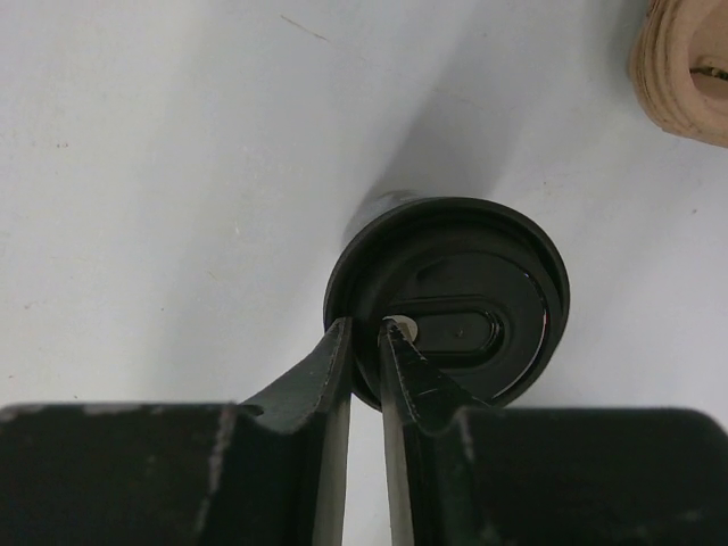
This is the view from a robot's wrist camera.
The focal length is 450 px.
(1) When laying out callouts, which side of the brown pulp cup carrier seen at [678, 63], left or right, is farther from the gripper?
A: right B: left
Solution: A
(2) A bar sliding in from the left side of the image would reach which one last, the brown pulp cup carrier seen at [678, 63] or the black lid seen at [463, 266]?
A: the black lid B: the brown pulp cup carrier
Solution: B
